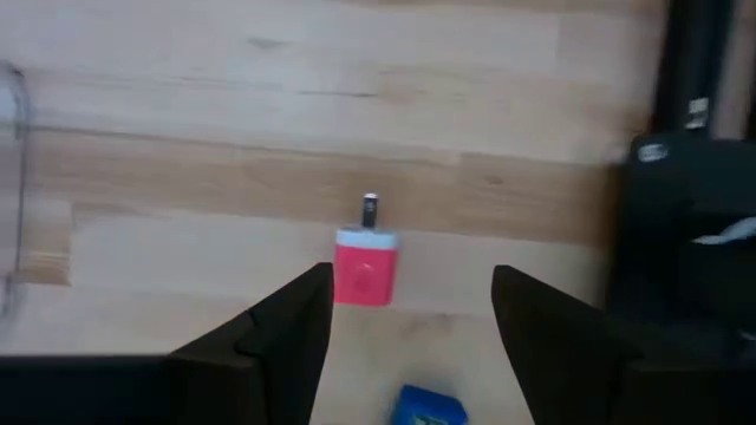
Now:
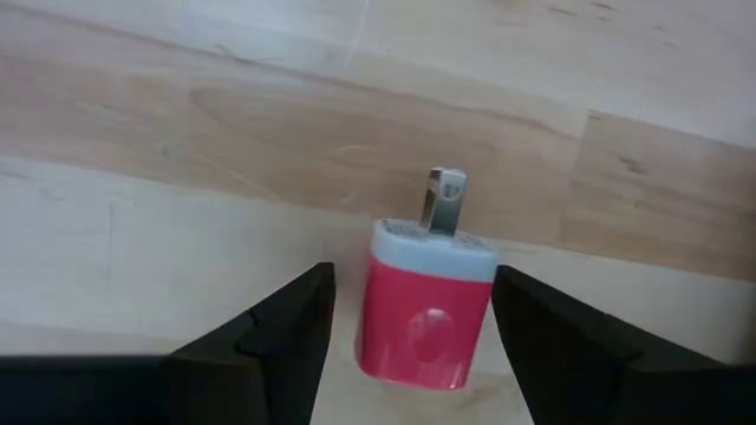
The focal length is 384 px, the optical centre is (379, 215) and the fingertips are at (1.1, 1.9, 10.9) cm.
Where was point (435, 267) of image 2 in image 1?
[364, 244]
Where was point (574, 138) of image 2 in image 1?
[454, 169]
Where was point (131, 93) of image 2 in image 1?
[216, 172]
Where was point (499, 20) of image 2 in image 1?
[399, 109]
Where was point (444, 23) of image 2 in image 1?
[369, 115]
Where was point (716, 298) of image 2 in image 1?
[561, 256]
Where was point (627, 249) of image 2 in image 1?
[498, 230]
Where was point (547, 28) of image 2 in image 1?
[428, 110]
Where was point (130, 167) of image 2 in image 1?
[219, 209]
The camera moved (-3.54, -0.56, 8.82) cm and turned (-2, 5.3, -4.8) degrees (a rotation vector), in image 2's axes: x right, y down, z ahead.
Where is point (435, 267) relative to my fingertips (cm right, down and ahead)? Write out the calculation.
In image 1: (364, 244)
Lens distortion: small
With the camera's turn undone = (364, 244) rotated by (2, -5.3, 4.8) degrees = (326, 228)
Shift in x = 326 − 435 = -109 px
Pixels from centre = 326 − 379 = -53 px
Depth = (focal length × move right − pixels from centre × move ahead) ÷ shift = (384 × (-3.54) − (-53) × 8.82) ÷ (-109) = (-1359.36 − (-467.46)) ÷ (-109) = -891.9 ÷ (-109) = 8.2 cm
Right of the camera = (x − centre x) × depth ÷ focal length = (435 − 379) × 8.2 ÷ 384 = 1.2 cm
Down from the camera = (y − centre y) × depth ÷ focal length = (267 − 215) × 8.2 ÷ 384 = 1.1 cm
Offset = (right, down, depth) − fingertips = (1.2, 1.1, 8.2) − (1.1, 1.9, 10.9) = (0.1, -0.8, -2.7) cm
Is that point where the fingertips would close? maybe
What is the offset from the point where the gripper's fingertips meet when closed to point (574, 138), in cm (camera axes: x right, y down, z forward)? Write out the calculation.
In image 1: (454, 169)
Lens distortion: small
With the camera's turn undone = (454, 169) rotated by (2, -5.3, 4.8) degrees = (422, 161)
Shift in x = 422 − 574 = -152 px
Pixels from centre = 422 − 379 = 43 px
Depth = (focal length × move right − pixels from centre × move ahead) ÷ shift = (384 × (-3.54) − 43 × 8.82) ÷ (-152) = (-1359.36 − 379.26) ÷ (-152) = -1738.62 ÷ (-152) = 11.4 cm
Right of the camera = (x − centre x) × depth ÷ focal length = (574 − 379) × 11.4 ÷ 384 = 5.8 cm
Down from the camera = (y − centre y) × depth ÷ focal length = (138 − 215) × 11.4 ÷ 384 = -2.3 cm
Offset = (right, down, depth) − fingertips = (5.8, -2.3, 11.4) − (1.1, 1.9, 10.9) = (4.7, -4.2, 0.5) cm
Is that point where the fingertips would close? no
